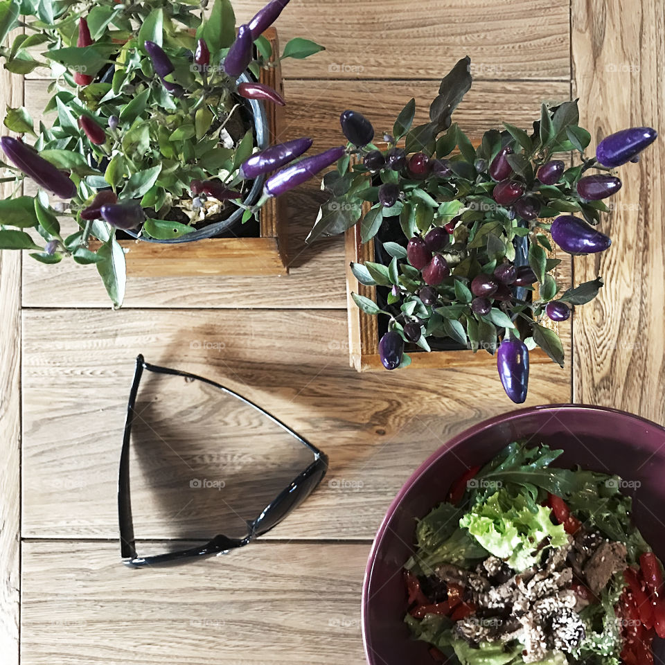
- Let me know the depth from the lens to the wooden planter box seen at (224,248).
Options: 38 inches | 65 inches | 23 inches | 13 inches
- 23 inches
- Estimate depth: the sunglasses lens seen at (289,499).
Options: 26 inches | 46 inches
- 26 inches
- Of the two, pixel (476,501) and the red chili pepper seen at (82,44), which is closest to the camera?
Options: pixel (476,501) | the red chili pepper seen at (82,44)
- the red chili pepper seen at (82,44)
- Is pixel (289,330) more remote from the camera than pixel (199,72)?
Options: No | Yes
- Yes
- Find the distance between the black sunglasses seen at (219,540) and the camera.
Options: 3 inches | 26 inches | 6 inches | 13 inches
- 26 inches
